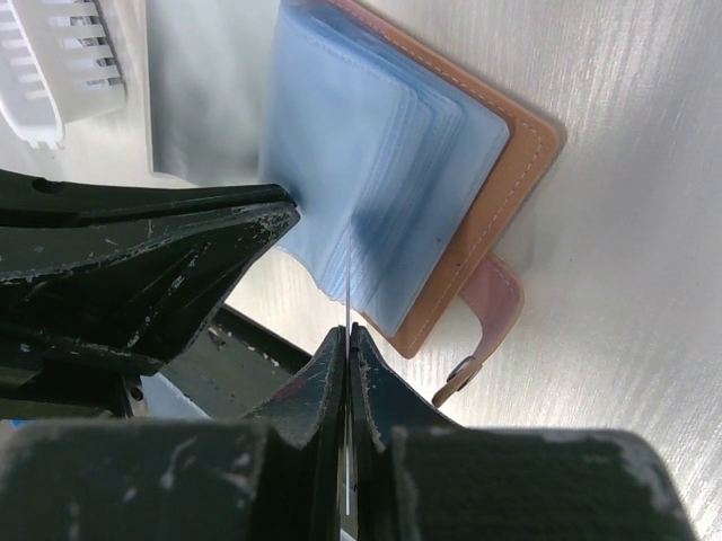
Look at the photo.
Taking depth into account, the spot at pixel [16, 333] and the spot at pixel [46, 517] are 12.3 centimetres apart.
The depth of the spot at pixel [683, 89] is 8.9 centimetres.
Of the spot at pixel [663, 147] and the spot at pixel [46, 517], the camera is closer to the spot at pixel [46, 517].
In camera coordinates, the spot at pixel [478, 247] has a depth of 13.3 centimetres.
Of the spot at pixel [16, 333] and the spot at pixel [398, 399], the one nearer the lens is the spot at pixel [398, 399].
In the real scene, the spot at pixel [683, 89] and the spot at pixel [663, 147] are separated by 1.2 centimetres, point to point.
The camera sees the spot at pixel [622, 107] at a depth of 9.7 centimetres.
